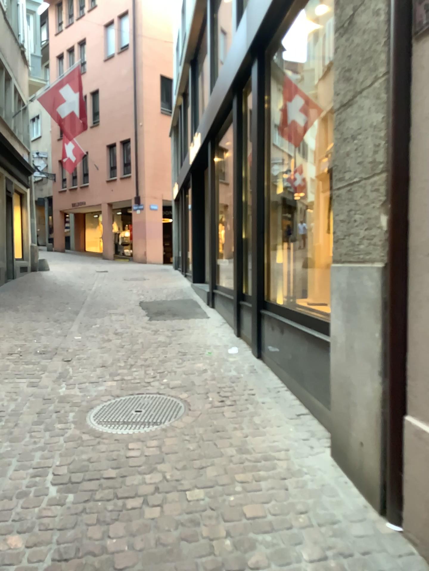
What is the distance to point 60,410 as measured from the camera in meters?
3.47

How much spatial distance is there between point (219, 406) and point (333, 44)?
2492 mm

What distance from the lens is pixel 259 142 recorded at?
15.8ft

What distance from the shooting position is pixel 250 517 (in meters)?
2.14

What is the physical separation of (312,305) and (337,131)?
2658 mm

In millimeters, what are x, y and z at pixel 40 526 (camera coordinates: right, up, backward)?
(-780, -1113, -2121)

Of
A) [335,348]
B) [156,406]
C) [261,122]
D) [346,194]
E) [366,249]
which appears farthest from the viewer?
[261,122]

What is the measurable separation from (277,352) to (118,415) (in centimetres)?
150

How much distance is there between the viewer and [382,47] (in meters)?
2.06

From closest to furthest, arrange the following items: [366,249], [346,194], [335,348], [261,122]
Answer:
[366,249] → [346,194] → [335,348] → [261,122]

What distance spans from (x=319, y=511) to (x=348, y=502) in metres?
0.17

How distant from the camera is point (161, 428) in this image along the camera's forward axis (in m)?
3.14

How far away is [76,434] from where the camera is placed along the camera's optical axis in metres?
3.06

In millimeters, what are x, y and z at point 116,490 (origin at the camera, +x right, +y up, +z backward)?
(-495, -1076, -2396)

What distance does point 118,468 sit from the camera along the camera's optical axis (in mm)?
2619

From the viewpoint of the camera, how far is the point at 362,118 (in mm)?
2246

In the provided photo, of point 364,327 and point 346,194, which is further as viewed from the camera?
point 346,194

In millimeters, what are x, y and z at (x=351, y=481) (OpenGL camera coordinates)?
(702, -1038, -2414)

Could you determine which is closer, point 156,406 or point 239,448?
point 239,448

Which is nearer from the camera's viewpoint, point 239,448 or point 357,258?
point 357,258

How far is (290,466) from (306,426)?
0.55 meters

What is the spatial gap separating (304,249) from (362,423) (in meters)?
2.87

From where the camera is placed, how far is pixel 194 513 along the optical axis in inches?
86.3
